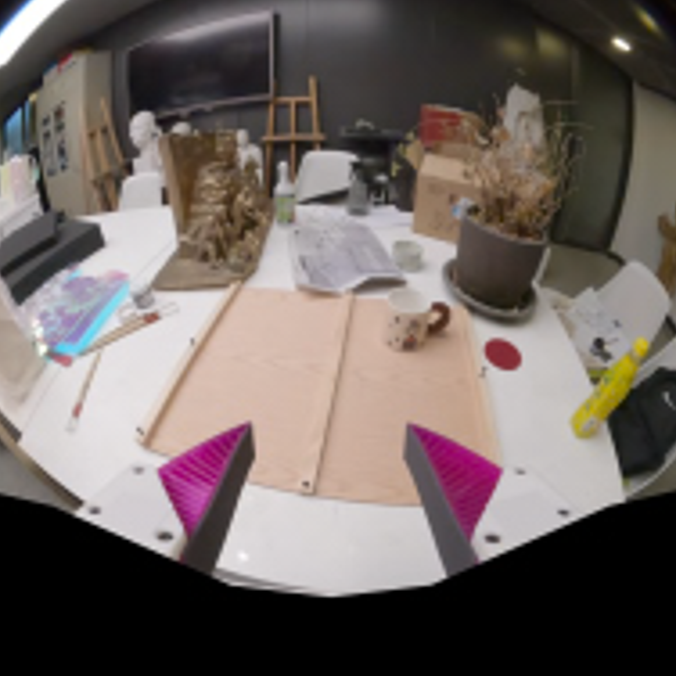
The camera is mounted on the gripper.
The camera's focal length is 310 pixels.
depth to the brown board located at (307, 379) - 1.8 ft
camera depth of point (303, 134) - 7.1 ft
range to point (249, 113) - 6.9 ft
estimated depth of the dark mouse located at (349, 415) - Dark mouse not visible
